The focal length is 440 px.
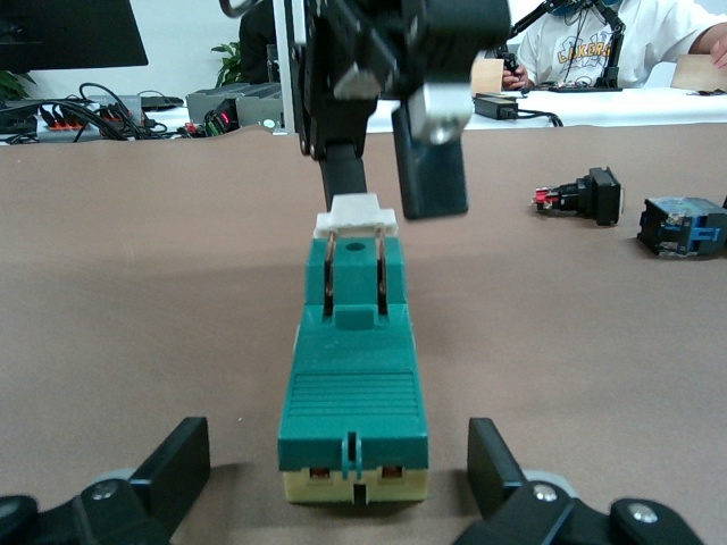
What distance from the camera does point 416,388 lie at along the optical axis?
13.8cm

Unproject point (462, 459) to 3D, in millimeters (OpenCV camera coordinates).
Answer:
(33, 62, 149)

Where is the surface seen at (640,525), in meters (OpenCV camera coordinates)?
(0.058, 0.052, 0.092)

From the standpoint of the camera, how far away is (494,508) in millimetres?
118

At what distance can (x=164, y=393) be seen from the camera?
0.18 m

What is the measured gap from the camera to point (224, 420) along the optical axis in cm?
16.6

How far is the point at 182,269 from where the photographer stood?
28.0cm

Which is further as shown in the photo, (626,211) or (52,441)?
(626,211)

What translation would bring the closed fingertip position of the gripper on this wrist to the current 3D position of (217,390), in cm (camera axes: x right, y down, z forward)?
(-5.2, -1.6, 1.7)

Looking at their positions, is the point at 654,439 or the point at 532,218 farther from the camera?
the point at 532,218

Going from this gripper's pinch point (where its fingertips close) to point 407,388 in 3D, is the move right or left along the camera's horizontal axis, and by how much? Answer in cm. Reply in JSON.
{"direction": "right", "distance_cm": 2.3}

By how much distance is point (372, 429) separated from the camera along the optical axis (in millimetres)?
124

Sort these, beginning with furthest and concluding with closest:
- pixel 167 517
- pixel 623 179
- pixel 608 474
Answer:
pixel 623 179 → pixel 608 474 → pixel 167 517

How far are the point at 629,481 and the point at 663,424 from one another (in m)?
0.04

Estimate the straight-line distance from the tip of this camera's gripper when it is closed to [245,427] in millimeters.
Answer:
35

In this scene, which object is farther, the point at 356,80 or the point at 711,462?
the point at 356,80

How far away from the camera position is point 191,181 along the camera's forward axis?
1.529ft

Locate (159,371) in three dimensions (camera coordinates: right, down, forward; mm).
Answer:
(-91, 42, 192)

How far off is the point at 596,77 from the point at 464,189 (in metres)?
1.60

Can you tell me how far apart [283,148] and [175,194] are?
0.22 m

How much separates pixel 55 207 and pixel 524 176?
45.5 centimetres

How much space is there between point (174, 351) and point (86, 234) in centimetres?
19.3

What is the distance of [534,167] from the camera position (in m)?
0.49

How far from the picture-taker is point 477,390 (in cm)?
17.9

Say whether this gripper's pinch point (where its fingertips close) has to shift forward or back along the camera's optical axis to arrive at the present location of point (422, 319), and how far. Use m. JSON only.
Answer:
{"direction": "forward", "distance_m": 0.062}

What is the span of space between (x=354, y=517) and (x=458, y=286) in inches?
5.95

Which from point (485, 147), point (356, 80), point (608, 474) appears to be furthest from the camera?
point (485, 147)
